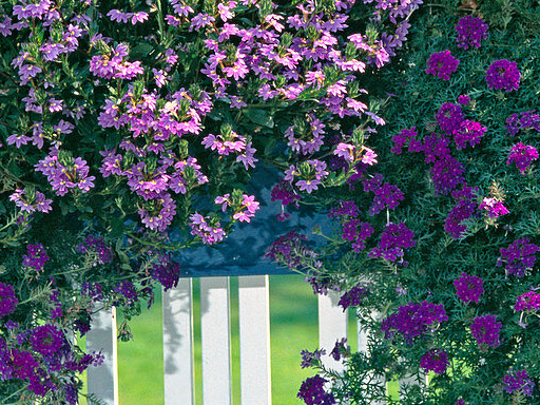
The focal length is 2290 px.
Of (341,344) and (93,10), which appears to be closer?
(93,10)

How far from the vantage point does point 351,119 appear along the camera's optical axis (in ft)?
16.8

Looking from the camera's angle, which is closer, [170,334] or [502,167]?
[502,167]

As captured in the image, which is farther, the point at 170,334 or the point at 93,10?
the point at 170,334

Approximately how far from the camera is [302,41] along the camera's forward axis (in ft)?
15.7

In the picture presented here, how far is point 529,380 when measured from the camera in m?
4.88

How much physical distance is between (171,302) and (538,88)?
1295 mm

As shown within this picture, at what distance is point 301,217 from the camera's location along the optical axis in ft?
17.6

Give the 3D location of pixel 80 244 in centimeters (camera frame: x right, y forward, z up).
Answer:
(-42, 507, -9)

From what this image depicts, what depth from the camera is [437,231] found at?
5027 millimetres

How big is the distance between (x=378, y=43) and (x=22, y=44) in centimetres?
80

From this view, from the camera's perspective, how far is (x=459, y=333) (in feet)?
16.4

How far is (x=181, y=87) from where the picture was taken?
479 cm

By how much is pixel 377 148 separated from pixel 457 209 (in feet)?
1.28

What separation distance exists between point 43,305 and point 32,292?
0.26 ft

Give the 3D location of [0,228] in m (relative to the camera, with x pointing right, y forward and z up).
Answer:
(-0.56, 4.82, -0.05)

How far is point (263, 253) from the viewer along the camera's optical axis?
5.42 m

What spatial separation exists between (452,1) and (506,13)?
5.6 inches

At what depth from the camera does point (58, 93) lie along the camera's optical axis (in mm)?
4710

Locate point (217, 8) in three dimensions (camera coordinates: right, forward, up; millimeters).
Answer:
(-106, 4664, 394)

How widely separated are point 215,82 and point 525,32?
2.41ft
